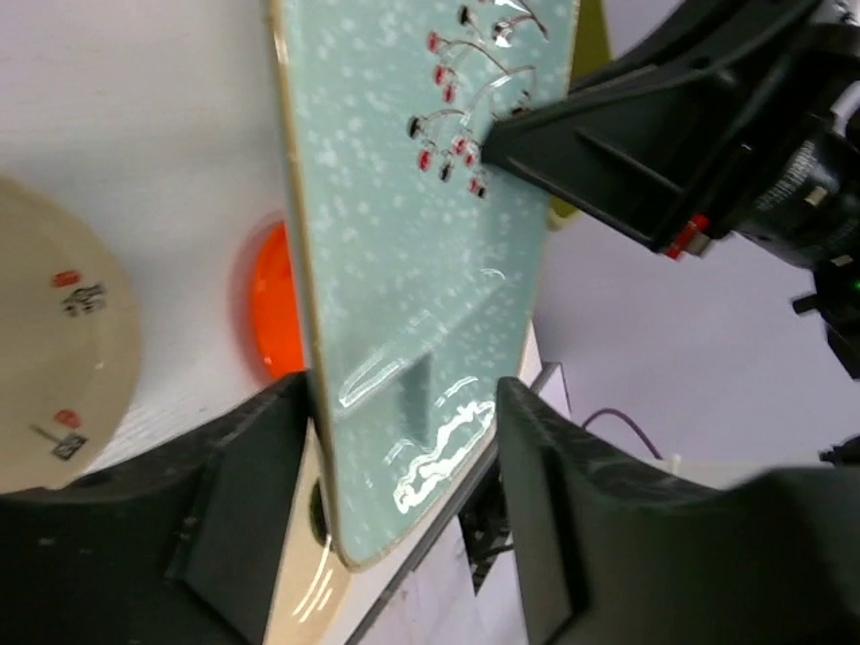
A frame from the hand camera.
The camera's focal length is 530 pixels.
The cream plate near x=70, y=329 is on the left or the right of the end effector? Answer in JSON.
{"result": "left"}
How far forward is the cream plate near x=70, y=329, measured from the fingertips along where the gripper points in mm? Answer in JSON.
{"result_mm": 79}
